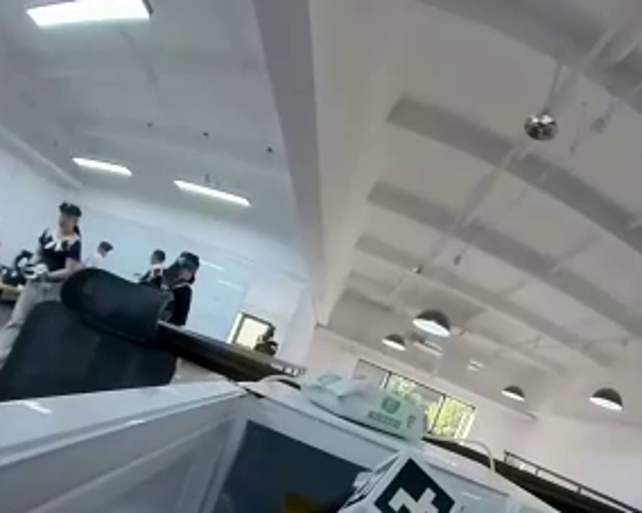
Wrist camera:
### Compare the depth of the point at 396,148 and the point at 591,362. Which is farther?
the point at 591,362

### camera to the point at 478,322 distance pls
Report lengths in m.
5.87 metres

### whether the point at 613,294 is farther from the viewer than the point at 326,186
Yes or no?
yes

### Give me the range from the camera to the point at 197,175. Report lengths in m.
5.50 metres

### At what distance from the camera does the point at 261,281 appear (m)?
5.48 metres

